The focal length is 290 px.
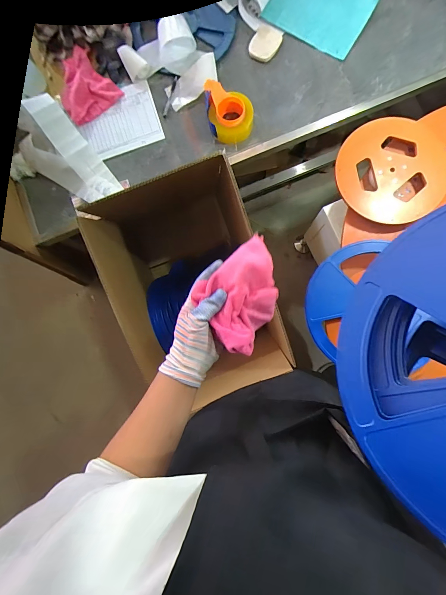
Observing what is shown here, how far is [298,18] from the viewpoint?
0.880 m

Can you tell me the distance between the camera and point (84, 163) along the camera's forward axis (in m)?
0.931

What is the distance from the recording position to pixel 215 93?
0.840m

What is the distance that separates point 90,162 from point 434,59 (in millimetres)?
1077

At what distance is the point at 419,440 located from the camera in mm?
279

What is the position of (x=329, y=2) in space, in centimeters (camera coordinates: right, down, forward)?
(31.7, -87.9, 86.9)

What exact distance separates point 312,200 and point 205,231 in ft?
1.678

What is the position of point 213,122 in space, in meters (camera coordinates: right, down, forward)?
(-0.028, -0.506, 0.848)

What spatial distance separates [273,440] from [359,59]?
1076mm

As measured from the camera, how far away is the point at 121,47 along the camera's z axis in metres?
0.912

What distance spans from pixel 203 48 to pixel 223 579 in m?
1.189

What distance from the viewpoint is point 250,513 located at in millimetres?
206

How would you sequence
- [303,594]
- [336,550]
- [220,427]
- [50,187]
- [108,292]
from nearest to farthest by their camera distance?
[303,594] → [336,550] → [220,427] → [108,292] → [50,187]

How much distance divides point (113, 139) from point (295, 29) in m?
0.653

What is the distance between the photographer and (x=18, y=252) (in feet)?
3.211

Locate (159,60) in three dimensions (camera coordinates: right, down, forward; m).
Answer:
(-0.199, -0.743, 0.917)

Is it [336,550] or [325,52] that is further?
[325,52]

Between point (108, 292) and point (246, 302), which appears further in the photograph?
point (108, 292)

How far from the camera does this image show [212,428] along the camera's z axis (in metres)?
0.494

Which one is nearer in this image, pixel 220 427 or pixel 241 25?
pixel 220 427

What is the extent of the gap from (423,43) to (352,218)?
58.6 centimetres

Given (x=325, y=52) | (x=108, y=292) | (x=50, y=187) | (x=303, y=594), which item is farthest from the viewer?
(x=50, y=187)

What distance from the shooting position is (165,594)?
153 mm
